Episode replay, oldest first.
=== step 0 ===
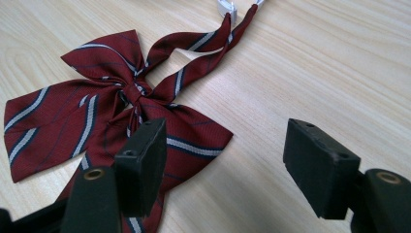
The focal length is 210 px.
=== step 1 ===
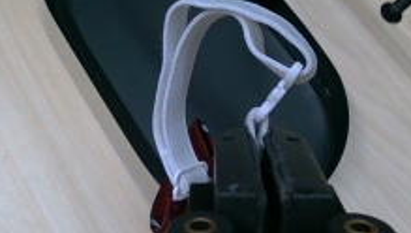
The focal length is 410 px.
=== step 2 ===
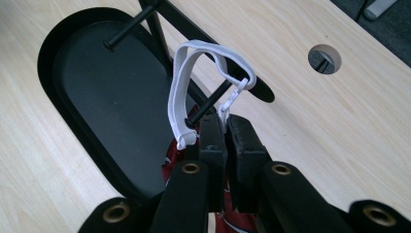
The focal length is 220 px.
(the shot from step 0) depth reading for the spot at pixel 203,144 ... 13 cm.
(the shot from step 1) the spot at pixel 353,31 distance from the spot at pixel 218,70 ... 12 cm.
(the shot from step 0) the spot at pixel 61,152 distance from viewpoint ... 14 cm.
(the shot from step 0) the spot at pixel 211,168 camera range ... 13 cm.
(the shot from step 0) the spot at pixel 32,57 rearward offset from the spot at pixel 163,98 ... 4 cm.
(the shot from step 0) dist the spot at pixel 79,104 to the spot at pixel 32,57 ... 8 cm.
